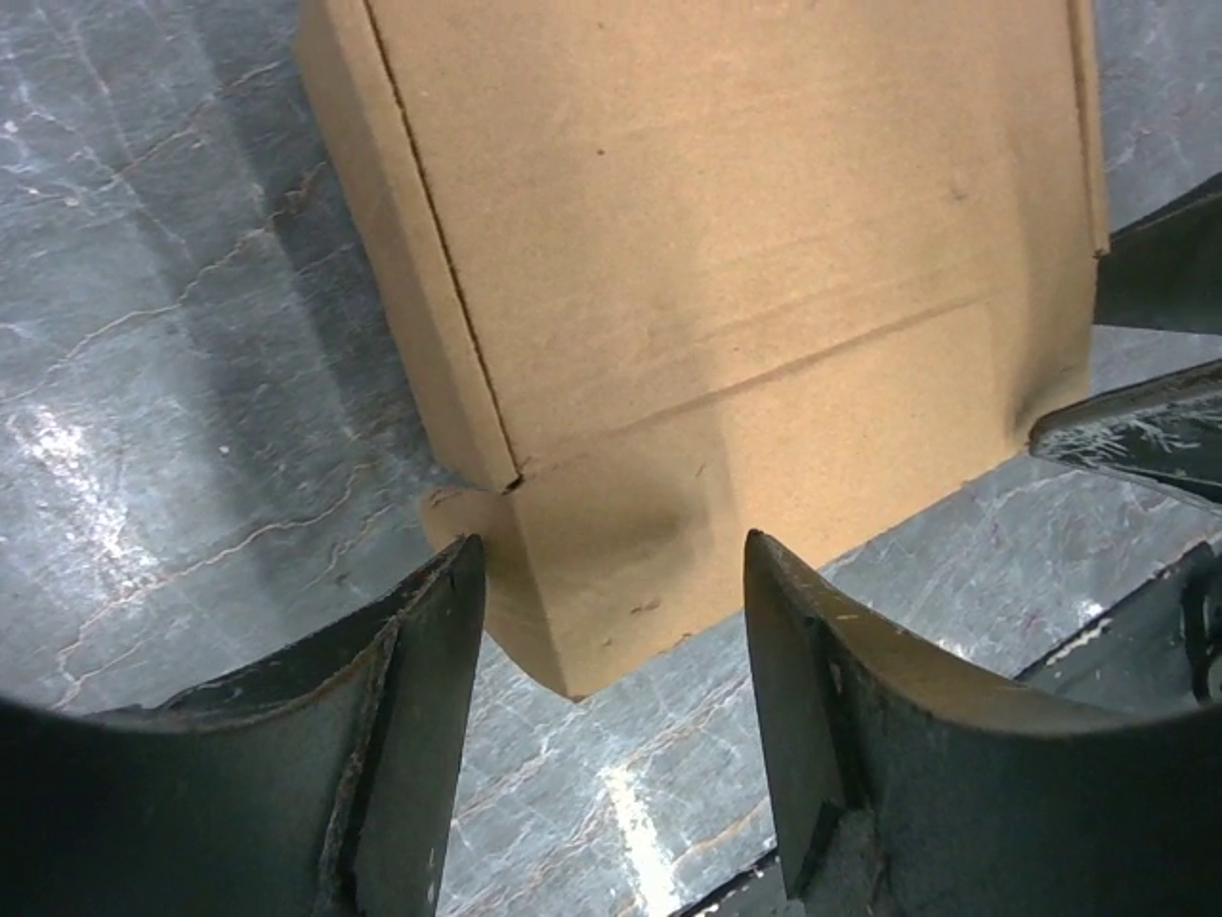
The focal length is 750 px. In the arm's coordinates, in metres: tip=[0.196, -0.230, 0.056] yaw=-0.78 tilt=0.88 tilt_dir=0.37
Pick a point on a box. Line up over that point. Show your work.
Box: at (732, 266)
Going straight down, the gripper lands at: (610, 558)
Error right in the image ~ 0.024 m
Error up in the image ~ 0.058 m
Image right, in the arm's axes = (cos(yaw), sin(yaw)) = (cos(-0.78), sin(-0.78)) = (0.711, -0.703)
Image up, in the arm's axes = (-sin(yaw), cos(yaw)) = (0.703, 0.711)
Move = error right * image right + error up * image up = 0.024 * (0.711, -0.703) + 0.058 * (0.703, 0.711) = (0.058, 0.024) m
Goal = tip + move = (0.196, -0.230) + (0.058, 0.024) = (0.254, -0.206) m
Distance to move = sqrt(0.058**2 + 0.024**2) = 0.063 m
Lined up already (within 0.02 m)? 0.063 >= 0.02, so no
